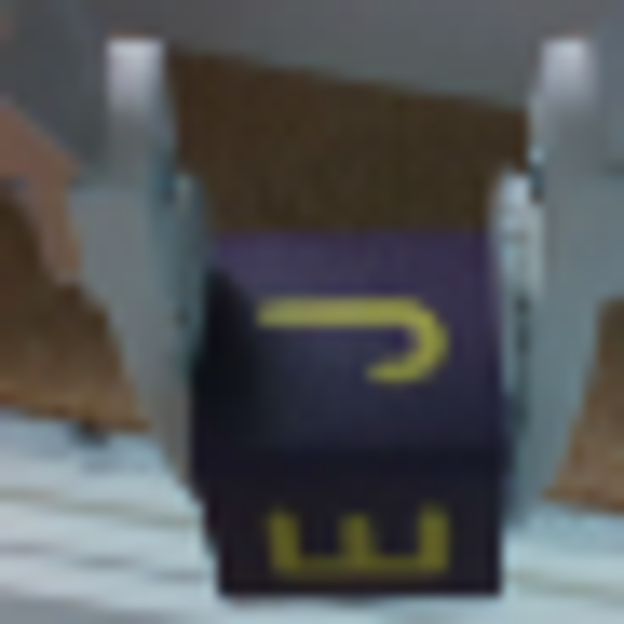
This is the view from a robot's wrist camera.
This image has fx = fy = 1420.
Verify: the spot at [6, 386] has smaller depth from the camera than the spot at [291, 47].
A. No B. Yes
B.
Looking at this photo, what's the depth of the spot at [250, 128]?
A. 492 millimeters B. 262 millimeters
A.
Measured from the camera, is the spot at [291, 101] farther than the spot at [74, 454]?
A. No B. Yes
B.
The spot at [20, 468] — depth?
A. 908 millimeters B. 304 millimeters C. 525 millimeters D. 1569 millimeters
B.
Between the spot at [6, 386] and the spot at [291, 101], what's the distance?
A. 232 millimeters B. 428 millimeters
A.
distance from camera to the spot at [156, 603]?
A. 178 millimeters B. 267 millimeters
B.
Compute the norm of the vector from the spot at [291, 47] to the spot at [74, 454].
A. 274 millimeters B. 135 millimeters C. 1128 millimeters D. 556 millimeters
A.
